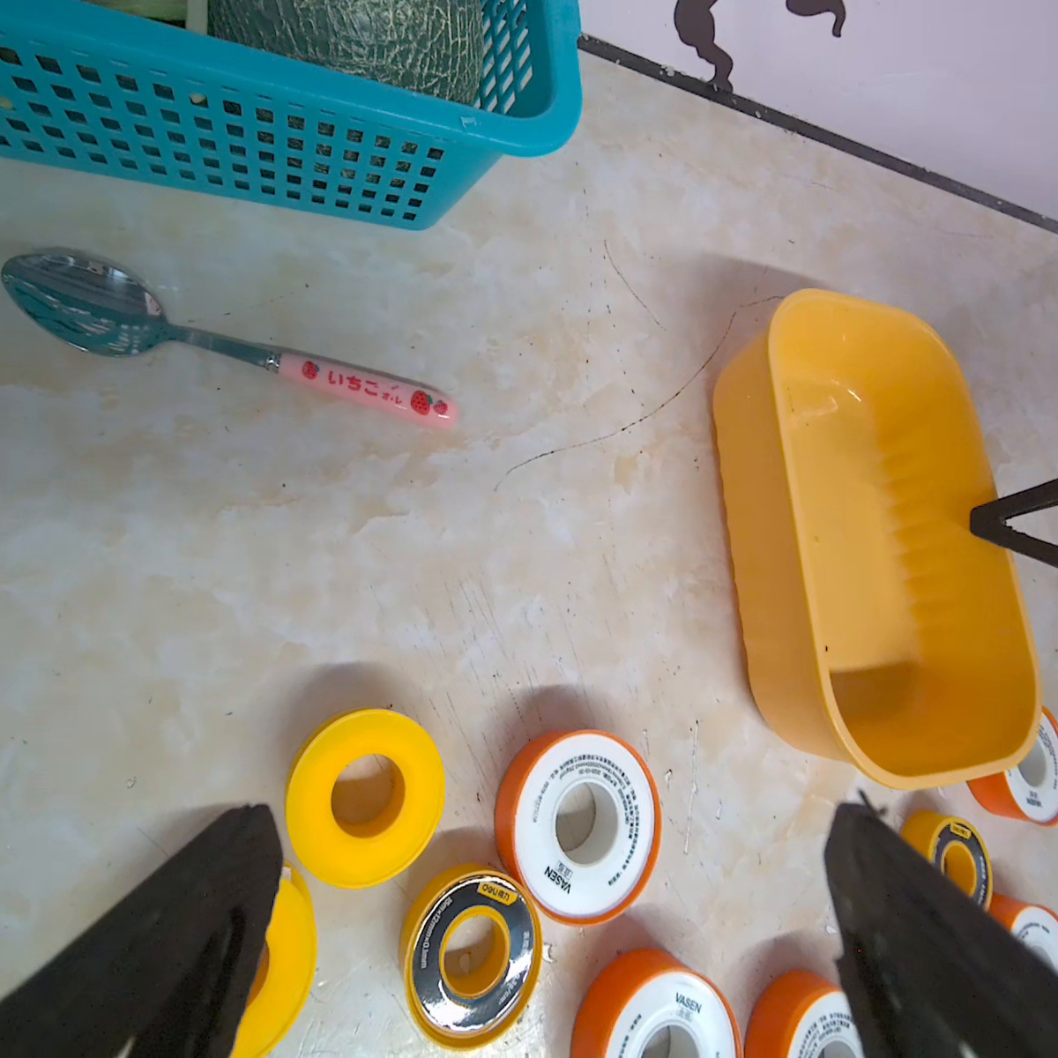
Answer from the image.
Q1. Looking at a see-through print of this image from the printed side, is the plain yellow spool near (x=352, y=853) to the left or right of the orange spool near (x=651, y=1001)?
(A) left
(B) right
A1. A

Q2. Sweeping your eyes across this photo in one direction, from which side, left or right, should you start so that the plain yellow spool near (x=352, y=853) is seen before the orange spool near (x=651, y=1001)?
(A) right
(B) left
A2. B

